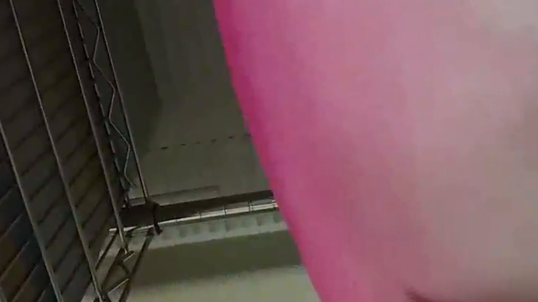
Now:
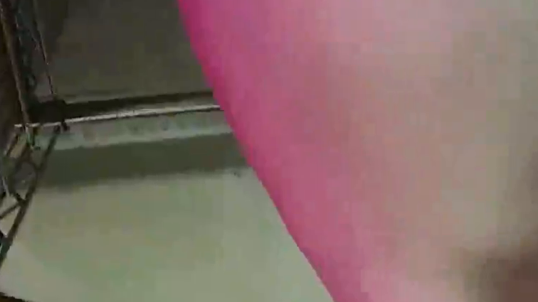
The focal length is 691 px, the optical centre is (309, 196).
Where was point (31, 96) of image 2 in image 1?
[124, 199]
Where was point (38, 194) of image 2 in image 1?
[132, 297]
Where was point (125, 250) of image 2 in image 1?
out of view
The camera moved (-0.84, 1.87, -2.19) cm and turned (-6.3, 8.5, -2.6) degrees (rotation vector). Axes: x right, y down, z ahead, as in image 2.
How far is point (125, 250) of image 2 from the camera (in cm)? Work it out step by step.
Same point in image 1: out of view, so can't triangulate
Depth by eye ≈ 88.5 cm
